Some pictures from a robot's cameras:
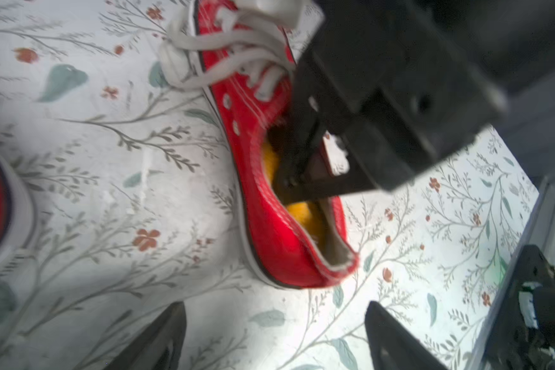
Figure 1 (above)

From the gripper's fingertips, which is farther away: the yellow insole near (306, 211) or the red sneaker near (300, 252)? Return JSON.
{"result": "yellow insole"}
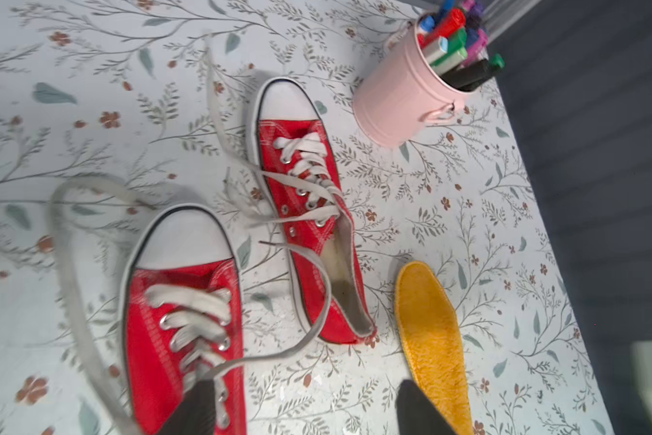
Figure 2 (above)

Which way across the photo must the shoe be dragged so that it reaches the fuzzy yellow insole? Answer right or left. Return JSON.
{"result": "right"}
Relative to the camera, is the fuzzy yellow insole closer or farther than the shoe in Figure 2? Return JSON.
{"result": "farther"}
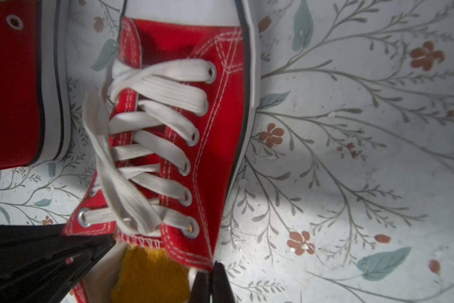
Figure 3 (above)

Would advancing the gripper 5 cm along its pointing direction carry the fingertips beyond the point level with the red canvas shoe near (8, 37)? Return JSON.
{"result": false}
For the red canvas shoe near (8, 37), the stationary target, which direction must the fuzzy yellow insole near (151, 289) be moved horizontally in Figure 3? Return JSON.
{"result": "left"}
